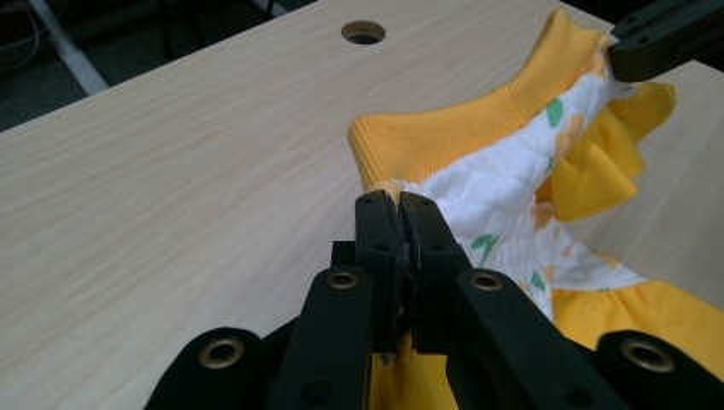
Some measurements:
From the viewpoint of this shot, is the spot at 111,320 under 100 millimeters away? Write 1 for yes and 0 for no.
0
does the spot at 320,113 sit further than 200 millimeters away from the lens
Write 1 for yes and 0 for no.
1
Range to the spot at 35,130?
301 millimeters
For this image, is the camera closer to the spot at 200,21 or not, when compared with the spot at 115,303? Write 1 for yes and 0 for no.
0
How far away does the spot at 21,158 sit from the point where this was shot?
285 millimeters
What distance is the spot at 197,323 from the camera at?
223 millimeters
